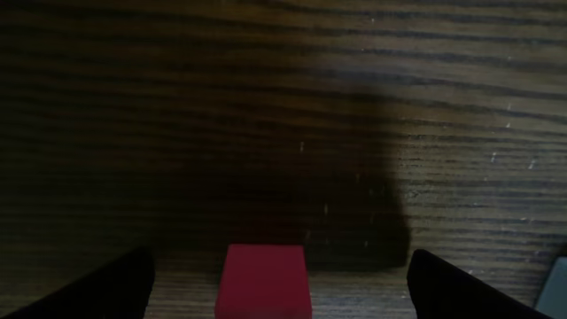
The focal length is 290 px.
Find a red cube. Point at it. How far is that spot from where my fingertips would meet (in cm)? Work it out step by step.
Where the fingertips would meet: at (277, 266), depth ≈ 9.6 cm
Red cube: at (264, 283), depth ≈ 8.4 cm
Ahead = object depth − fingertip depth = 8.4 − 9.6 = -1.2 cm
Right of the fingertips ≈ -0.4 cm
Down from the fingertips ≈ 0.0 cm
Straight-line distance = √(ahead² + right² + down²) = √((-1.2)² + (-0.4)² + 0.0²) = 1.3 cm
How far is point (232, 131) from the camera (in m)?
0.09
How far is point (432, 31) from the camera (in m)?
0.08
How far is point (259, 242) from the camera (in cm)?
9.9
